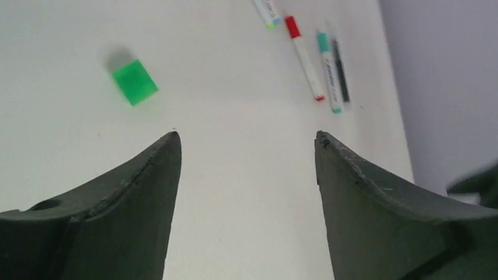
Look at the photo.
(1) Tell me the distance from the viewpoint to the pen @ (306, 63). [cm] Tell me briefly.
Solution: From the lens, the pen @ (306, 63) is about 45.8 cm away.
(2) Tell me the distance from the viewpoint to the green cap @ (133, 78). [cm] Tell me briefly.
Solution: From the lens, the green cap @ (133, 78) is about 26.6 cm away.
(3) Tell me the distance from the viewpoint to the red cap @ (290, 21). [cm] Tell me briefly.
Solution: From the lens, the red cap @ (290, 21) is about 45.1 cm away.
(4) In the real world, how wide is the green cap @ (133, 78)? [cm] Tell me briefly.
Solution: The width of the green cap @ (133, 78) is 2.6 cm.
